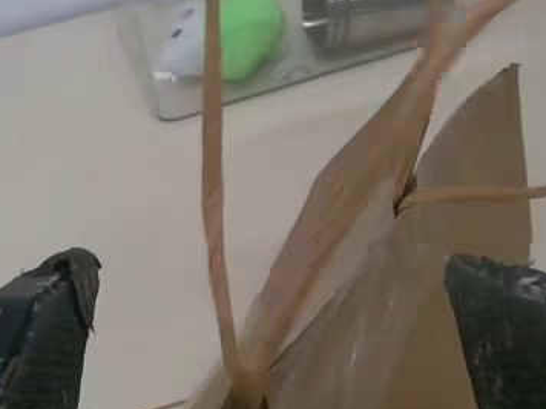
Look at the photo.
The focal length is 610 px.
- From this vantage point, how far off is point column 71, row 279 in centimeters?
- 8.9 cm
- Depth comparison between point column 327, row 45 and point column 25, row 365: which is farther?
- Point column 327, row 45
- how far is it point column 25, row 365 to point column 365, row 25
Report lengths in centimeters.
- 38.8 cm
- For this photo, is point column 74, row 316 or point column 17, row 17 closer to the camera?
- Point column 74, row 316
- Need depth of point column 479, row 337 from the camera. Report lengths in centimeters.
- 9.3 cm
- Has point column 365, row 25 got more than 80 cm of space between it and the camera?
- No
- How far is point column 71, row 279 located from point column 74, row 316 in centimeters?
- 0.6 cm
